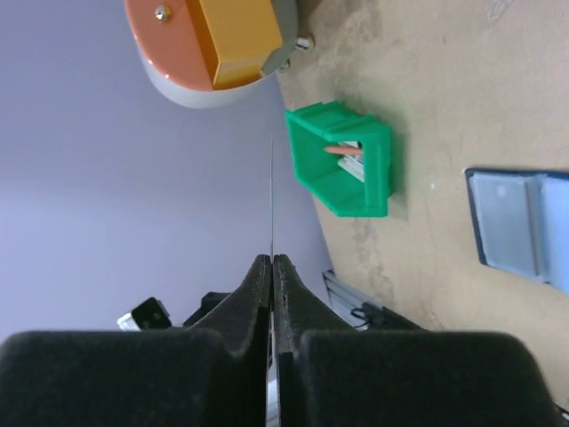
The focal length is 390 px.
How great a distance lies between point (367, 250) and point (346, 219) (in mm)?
72

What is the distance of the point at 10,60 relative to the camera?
70.2cm

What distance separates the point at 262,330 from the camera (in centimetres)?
7.7

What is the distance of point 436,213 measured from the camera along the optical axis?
0.456 metres

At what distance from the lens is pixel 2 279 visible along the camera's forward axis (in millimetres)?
732

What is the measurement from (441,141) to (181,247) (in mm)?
589

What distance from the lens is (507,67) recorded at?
0.309 meters

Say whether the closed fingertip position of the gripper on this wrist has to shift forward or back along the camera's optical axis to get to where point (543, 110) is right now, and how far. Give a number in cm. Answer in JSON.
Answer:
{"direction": "forward", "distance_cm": 14.4}

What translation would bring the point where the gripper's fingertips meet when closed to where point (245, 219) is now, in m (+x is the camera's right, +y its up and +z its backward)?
(-0.082, 0.004, -0.714)

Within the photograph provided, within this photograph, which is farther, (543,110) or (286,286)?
(543,110)

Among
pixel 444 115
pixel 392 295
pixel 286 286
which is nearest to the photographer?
pixel 286 286

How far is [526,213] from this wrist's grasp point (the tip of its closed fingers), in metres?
0.272

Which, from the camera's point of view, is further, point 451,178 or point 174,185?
point 174,185

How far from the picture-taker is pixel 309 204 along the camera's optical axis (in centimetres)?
90.2

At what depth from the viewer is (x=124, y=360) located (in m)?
0.033

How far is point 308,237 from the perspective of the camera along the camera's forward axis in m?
0.911

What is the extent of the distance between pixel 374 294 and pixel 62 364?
711mm

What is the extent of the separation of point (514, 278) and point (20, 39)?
877mm

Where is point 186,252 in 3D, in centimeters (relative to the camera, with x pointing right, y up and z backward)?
(-21.3, -8.4, -83.1)

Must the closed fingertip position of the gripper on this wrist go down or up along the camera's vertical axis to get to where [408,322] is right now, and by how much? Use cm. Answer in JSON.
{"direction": "down", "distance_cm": 15.6}

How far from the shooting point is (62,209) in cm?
75.2

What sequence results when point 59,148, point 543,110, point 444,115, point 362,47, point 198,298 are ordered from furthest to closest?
1. point 198,298
2. point 59,148
3. point 362,47
4. point 444,115
5. point 543,110

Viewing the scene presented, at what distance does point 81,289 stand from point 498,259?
0.749m

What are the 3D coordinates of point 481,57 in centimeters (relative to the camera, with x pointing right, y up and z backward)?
(16.5, 13.1, -32.8)

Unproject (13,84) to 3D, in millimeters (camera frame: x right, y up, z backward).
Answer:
(-507, 240, -708)

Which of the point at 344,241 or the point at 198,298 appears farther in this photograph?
the point at 198,298

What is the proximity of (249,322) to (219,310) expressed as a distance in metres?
0.013
